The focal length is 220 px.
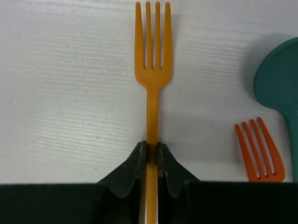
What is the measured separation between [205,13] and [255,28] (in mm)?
30

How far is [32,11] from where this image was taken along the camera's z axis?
0.126 meters

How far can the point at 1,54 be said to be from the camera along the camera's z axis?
0.135 meters

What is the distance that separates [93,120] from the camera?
146mm

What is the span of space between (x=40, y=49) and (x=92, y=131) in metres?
0.060

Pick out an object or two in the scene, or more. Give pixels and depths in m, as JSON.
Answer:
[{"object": "orange fork", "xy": [152, 80], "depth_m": 0.130}, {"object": "teal spoon", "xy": [291, 74], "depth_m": 0.117}, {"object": "table", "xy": [60, 69], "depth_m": 0.136}]

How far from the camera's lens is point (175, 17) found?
0.400ft

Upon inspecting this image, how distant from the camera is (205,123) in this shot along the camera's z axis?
14.2 centimetres

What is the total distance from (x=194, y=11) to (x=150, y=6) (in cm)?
2.5

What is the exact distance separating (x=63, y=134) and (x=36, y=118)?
0.071 feet

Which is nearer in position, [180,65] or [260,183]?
[260,183]

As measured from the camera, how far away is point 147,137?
14.3cm

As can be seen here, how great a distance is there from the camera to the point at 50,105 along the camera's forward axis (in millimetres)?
145

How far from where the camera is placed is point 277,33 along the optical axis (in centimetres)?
12.1

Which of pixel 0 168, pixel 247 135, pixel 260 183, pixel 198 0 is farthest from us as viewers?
pixel 0 168

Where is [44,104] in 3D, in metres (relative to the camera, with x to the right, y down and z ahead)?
(-0.070, -0.005, 0.145)

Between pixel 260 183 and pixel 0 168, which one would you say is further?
pixel 0 168

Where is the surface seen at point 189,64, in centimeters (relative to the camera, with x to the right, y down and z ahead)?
(2.5, -2.8, 13.0)
